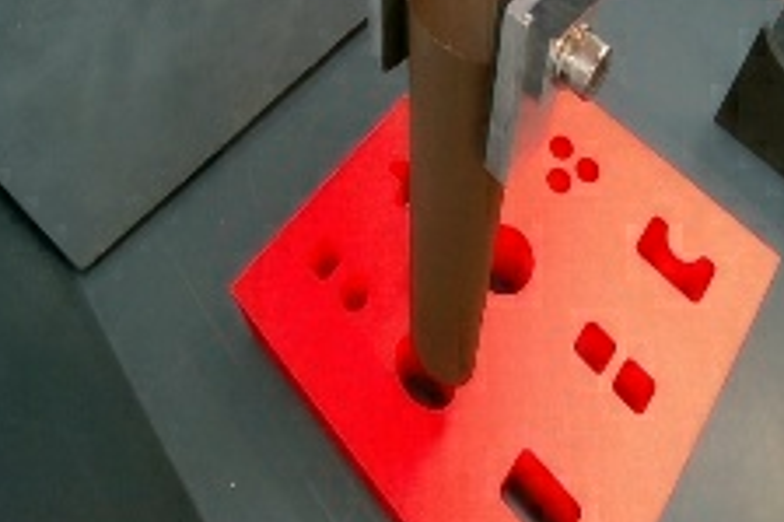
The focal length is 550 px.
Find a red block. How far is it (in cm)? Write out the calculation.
Pixel: (621, 303)
Edges: (383, 498), (673, 171)
Span in pixels = √((673 − 383)² + (498 − 171)²) = 437 px
Actual span ≈ 23.0 cm
Depth = focal length × actual span / span in pixels = 550 × 23.0 / 437 = 28.9 cm
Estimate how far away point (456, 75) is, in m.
0.135
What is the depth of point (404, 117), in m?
0.366
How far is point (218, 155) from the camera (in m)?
0.419
